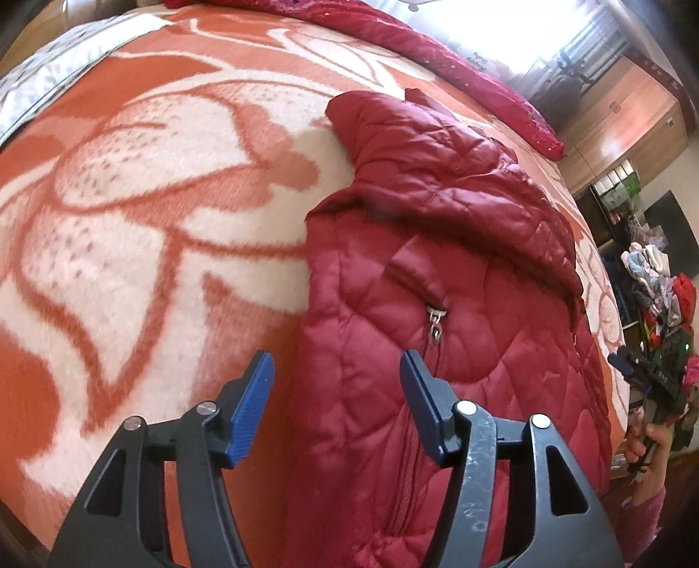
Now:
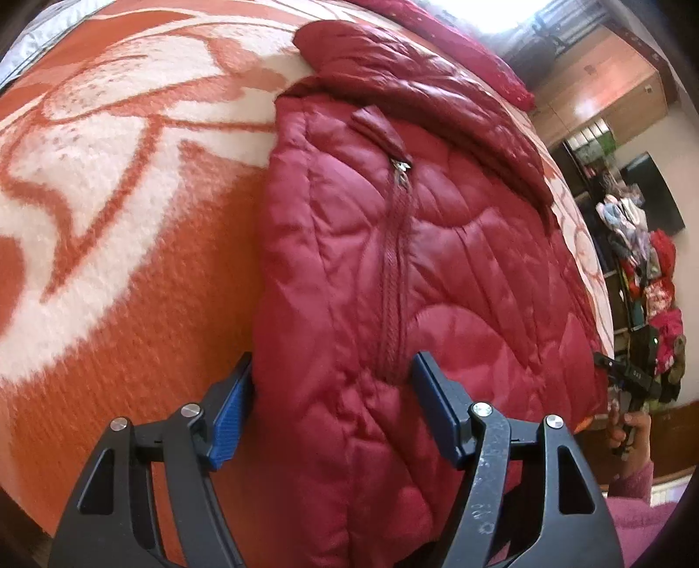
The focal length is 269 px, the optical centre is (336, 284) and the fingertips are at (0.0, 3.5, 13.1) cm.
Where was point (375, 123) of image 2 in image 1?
[415, 268]
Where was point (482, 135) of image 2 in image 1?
[523, 246]
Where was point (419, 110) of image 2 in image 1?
[460, 228]
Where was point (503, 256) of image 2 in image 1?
[523, 390]
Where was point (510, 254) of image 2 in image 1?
[531, 384]
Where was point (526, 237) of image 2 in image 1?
[550, 351]
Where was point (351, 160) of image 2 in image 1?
[385, 326]
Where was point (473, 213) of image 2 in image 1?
[501, 352]
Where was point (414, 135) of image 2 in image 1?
[452, 262]
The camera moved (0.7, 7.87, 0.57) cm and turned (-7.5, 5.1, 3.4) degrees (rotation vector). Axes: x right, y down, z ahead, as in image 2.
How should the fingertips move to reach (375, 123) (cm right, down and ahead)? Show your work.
In image 1: (415, 268)
Lens distortion: too large to triangulate
Estimated depth ≈ 16.5 cm
Right of the camera ≈ 2.8 cm
Down from the camera ≈ -11.5 cm
From the fingertips = (right, down, depth) − fingertips = (2.8, -11.5, 16.5) − (0.0, 3.5, 13.1) = (2.8, -15.0, 3.4) cm
Between the fingers? no
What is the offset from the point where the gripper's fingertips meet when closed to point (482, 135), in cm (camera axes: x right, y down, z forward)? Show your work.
In image 1: (523, 246)
Lens distortion: too large to triangulate
Estimated depth ≈ 21.6 cm
Right of the camera ≈ 15.2 cm
Down from the camera ≈ -15.5 cm
From the fingertips = (right, down, depth) − fingertips = (15.2, -15.5, 21.6) − (0.0, 3.5, 13.1) = (15.2, -19.0, 8.5) cm
Between the fingers? no
